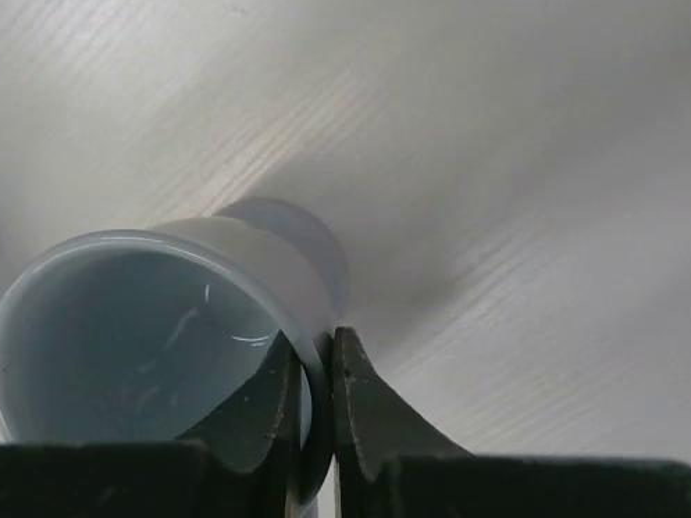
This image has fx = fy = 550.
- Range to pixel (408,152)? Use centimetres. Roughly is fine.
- approx. 19 centimetres
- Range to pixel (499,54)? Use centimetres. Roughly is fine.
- approx. 18 centimetres
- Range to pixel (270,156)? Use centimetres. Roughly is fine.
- approx. 20 centimetres
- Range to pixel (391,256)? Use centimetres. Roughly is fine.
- approx. 21 centimetres
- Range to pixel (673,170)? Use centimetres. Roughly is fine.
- approx. 18 centimetres
